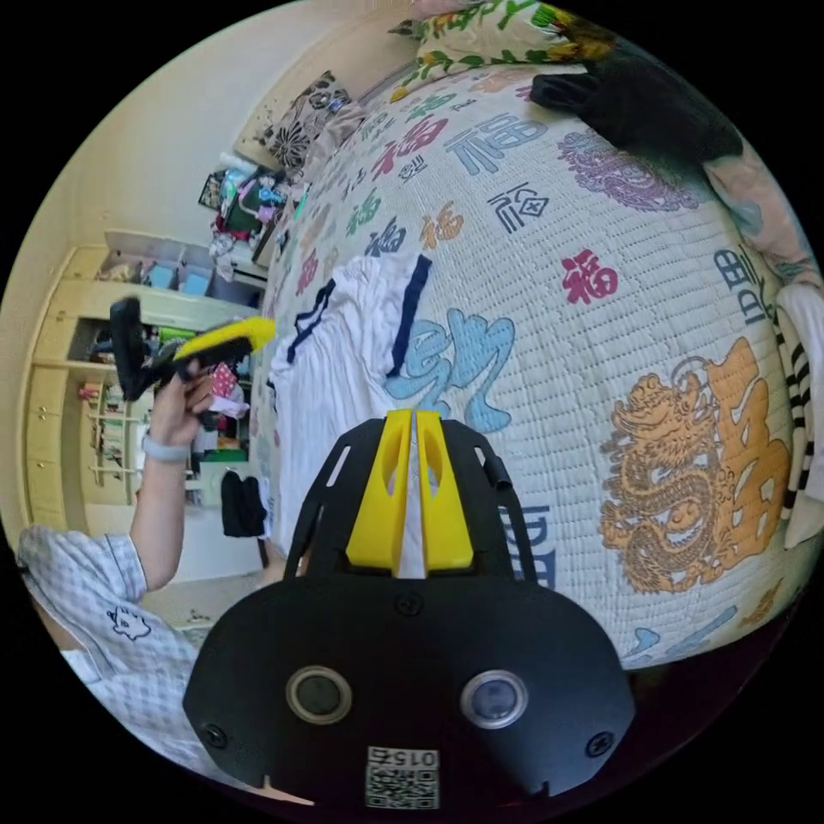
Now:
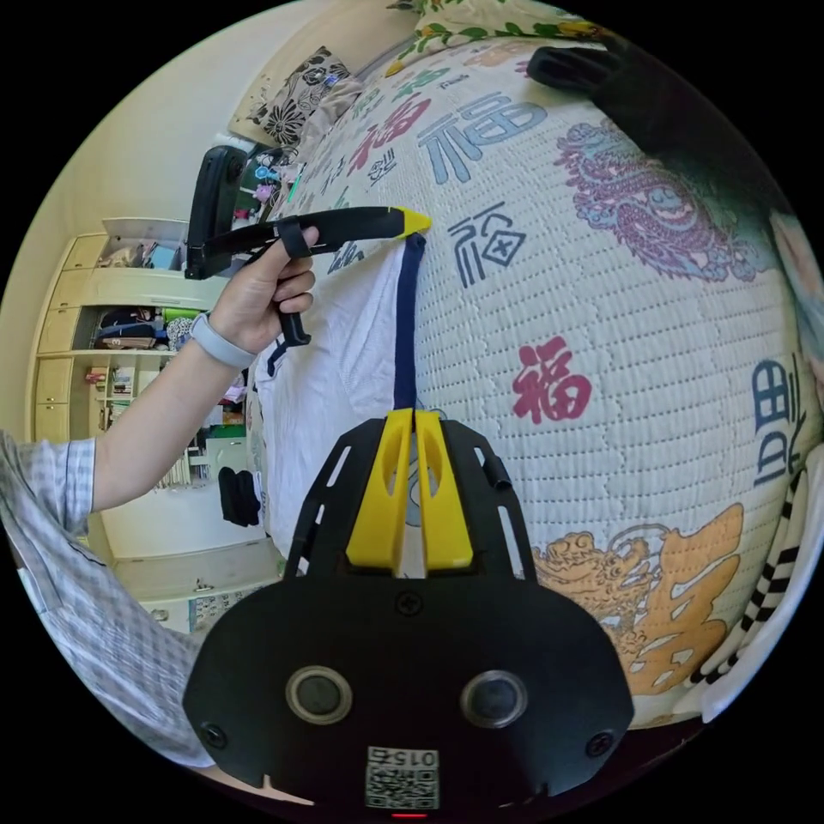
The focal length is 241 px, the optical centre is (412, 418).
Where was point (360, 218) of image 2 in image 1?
moved
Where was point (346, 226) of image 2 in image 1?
moved
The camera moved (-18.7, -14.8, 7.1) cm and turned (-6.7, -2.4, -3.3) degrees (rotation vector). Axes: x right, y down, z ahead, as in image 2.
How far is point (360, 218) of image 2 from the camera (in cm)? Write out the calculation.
In image 1: it moved, so can't triangulate
Estimated depth ~ 15.6 cm
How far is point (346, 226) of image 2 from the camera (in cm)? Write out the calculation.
In image 1: it moved, so can't triangulate
Estimated depth ~ 15.7 cm
